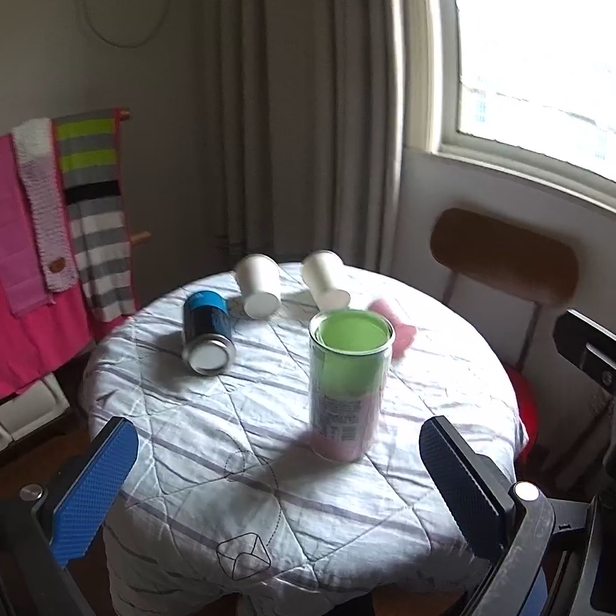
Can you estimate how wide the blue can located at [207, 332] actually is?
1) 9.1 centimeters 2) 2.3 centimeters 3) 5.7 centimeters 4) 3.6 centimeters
3
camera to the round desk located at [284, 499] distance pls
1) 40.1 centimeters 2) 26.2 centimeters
2
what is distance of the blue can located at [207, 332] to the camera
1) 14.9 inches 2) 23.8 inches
1
